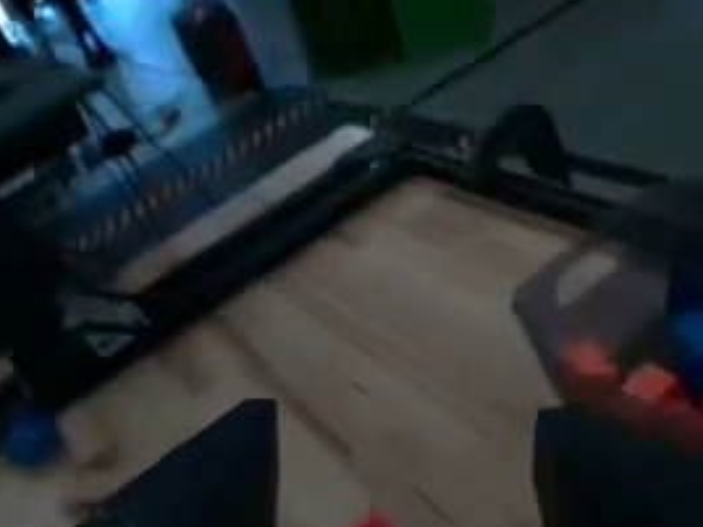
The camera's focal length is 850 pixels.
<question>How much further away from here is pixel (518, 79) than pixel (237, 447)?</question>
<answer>299.4 cm</answer>
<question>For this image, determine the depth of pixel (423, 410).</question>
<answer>53.2 cm</answer>
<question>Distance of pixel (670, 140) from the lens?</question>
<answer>236.8 cm</answer>
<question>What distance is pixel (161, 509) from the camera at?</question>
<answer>7.3 cm</answer>
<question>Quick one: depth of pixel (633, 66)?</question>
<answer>284.9 cm</answer>
